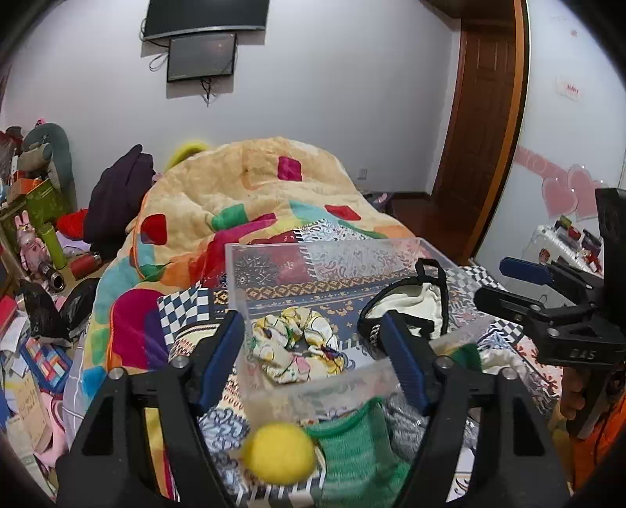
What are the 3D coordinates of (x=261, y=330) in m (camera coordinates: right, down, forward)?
(-0.045, 0.067, 0.197)

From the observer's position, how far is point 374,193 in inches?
63.26

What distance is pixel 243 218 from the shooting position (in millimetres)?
569

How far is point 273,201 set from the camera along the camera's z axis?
0.584m

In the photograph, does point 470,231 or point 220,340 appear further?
point 470,231

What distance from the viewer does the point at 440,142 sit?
6.346ft

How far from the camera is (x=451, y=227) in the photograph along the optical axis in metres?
1.905

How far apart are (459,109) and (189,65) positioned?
214.9cm

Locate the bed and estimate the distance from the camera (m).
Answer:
(250,183), 0.683 m

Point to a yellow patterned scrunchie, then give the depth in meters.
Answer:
(294, 344), 0.208 meters

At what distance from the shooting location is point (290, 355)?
0.611 ft

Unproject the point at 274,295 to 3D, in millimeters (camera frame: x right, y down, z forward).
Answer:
(-48, 52, 287)

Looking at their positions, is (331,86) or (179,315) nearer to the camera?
(179,315)

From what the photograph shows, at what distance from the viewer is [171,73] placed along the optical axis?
34.41 inches

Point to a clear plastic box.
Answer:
(273, 257)

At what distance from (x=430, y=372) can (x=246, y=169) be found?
72.9 cm

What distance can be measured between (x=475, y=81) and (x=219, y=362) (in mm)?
2438

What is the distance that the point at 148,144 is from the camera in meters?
1.118

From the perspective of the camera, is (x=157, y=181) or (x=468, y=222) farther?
(x=468, y=222)

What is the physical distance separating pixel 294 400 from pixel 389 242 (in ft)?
0.787
